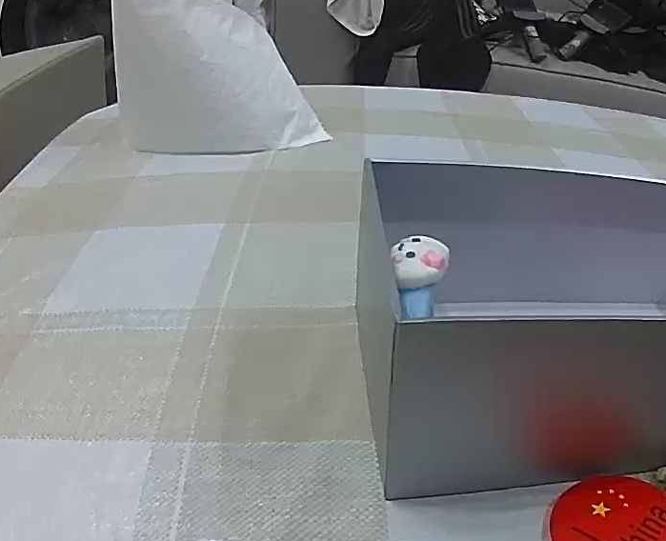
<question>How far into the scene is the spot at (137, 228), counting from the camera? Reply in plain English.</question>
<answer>Relative to the camera, the spot at (137, 228) sits at a depth of 29.9 cm.</answer>
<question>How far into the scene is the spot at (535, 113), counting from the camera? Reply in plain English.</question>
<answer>Relative to the camera, the spot at (535, 113) sits at a depth of 50.4 cm.</answer>
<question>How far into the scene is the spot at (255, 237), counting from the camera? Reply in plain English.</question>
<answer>Relative to the camera, the spot at (255, 237) sits at a depth of 28.7 cm.</answer>
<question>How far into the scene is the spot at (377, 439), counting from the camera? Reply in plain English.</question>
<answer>Relative to the camera, the spot at (377, 439) sits at a depth of 17.0 cm.</answer>
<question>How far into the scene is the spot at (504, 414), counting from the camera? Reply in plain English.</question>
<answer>Relative to the camera, the spot at (504, 414) sits at a depth of 13.9 cm.</answer>
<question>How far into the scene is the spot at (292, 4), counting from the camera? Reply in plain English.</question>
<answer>Relative to the camera, the spot at (292, 4) sits at a depth of 109.8 cm.</answer>
